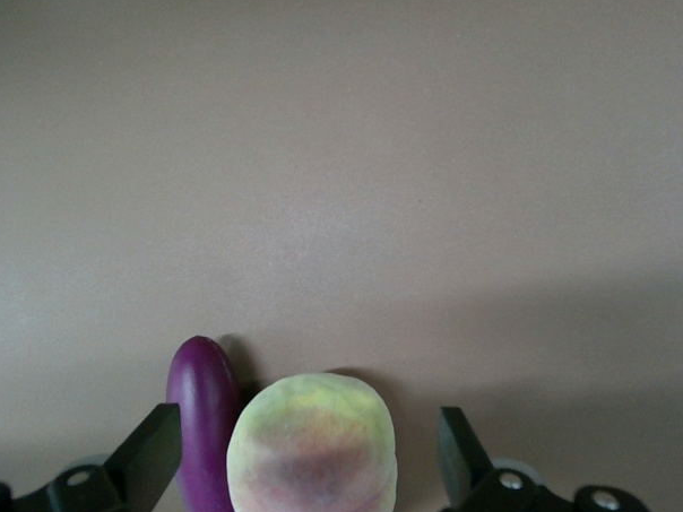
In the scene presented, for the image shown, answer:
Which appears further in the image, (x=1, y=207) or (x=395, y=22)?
(x=1, y=207)

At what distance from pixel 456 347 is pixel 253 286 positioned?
11.2cm

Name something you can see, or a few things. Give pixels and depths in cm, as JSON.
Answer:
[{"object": "purple eggplant", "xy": [204, 421], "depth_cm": 20.6}, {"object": "peach", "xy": [313, 447], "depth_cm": 16.6}]

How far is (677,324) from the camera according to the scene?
0.190 meters

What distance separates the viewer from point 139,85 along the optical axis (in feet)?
0.866

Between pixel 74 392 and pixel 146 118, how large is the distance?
0.176 metres

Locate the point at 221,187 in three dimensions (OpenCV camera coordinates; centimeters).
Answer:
(-6.8, -3.9, 24.8)

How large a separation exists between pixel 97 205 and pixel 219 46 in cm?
12.2

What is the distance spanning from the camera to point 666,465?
7.45 inches

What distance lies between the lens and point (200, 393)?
0.688 feet

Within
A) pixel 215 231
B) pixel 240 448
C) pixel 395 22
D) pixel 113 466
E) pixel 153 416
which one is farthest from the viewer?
pixel 215 231

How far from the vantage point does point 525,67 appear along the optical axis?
0.685 ft

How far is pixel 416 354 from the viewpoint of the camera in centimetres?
21.8

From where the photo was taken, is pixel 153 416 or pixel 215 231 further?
pixel 215 231

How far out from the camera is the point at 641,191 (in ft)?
0.638

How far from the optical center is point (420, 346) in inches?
8.58

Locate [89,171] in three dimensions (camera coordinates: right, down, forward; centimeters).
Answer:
(-15.7, -5.3, 27.2)
